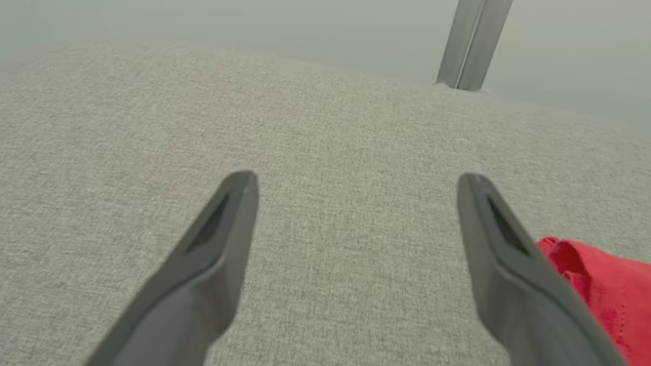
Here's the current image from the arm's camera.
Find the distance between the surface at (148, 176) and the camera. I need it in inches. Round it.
11 inches
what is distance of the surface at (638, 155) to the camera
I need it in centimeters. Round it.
38 centimeters
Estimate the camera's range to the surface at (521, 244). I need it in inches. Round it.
3 inches
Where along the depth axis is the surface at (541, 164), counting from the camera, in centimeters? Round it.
35 centimeters
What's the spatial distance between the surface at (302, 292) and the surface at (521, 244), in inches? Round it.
6 inches
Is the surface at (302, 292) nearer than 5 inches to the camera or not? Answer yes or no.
no
